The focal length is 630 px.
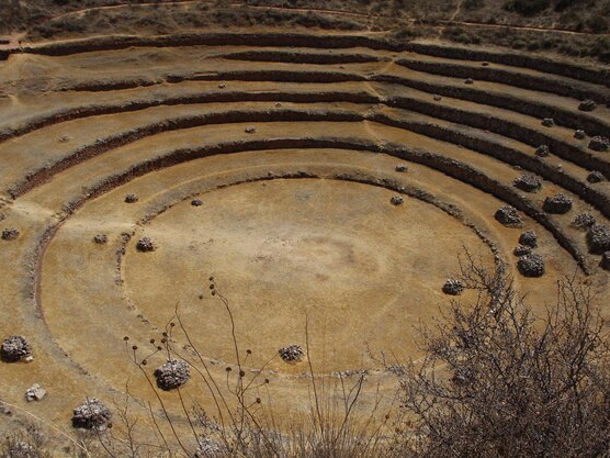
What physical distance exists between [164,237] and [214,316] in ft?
26.3

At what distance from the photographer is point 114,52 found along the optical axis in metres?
55.9

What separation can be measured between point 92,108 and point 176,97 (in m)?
6.43

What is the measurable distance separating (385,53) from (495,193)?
21555 millimetres

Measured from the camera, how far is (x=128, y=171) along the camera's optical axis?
137ft

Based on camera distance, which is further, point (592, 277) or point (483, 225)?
point (483, 225)

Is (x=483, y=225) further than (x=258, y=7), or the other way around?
(x=258, y=7)

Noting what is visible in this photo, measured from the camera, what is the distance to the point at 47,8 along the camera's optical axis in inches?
2313

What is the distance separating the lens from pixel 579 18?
58036mm

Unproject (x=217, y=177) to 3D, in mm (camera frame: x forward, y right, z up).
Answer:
(42928, -5949, 3517)

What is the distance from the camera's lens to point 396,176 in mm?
43853

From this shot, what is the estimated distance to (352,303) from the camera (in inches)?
1287

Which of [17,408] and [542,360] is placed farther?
[17,408]

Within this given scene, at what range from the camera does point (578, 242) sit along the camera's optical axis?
1411 inches

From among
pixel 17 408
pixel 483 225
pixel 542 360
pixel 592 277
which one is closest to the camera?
pixel 542 360

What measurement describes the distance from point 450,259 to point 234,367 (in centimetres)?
1488

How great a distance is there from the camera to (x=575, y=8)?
60066 millimetres

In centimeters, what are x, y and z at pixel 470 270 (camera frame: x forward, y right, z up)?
(3256, 856, -216)

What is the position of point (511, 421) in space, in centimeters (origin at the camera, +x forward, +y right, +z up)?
(1320, 435, -404)

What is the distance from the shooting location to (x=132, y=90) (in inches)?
1999

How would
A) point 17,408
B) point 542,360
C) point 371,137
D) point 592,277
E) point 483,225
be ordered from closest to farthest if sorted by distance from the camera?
point 542,360
point 17,408
point 592,277
point 483,225
point 371,137

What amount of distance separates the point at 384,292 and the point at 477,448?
20.3 metres

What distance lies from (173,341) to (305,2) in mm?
46418
